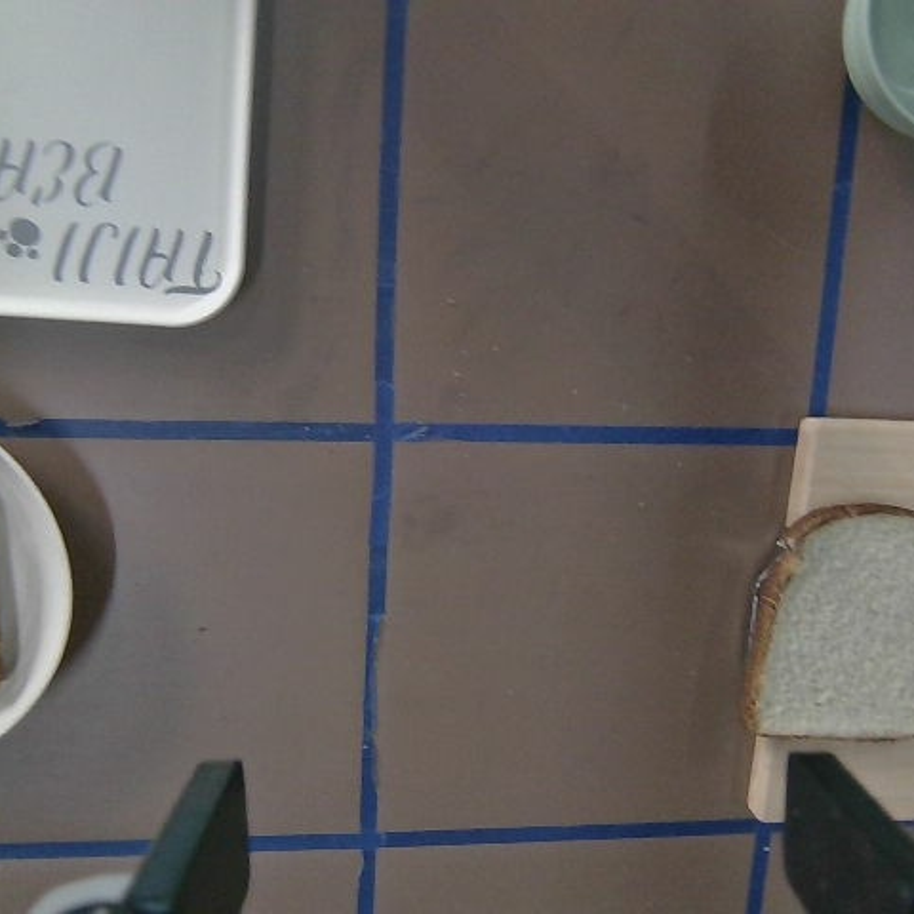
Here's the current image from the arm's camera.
Q: In millimetres, what are the coordinates of the bread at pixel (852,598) in a camera-aligned frame (x right, y down, z forward) whose origin is the gripper's fingertip point?
A: (211, 20, 322)
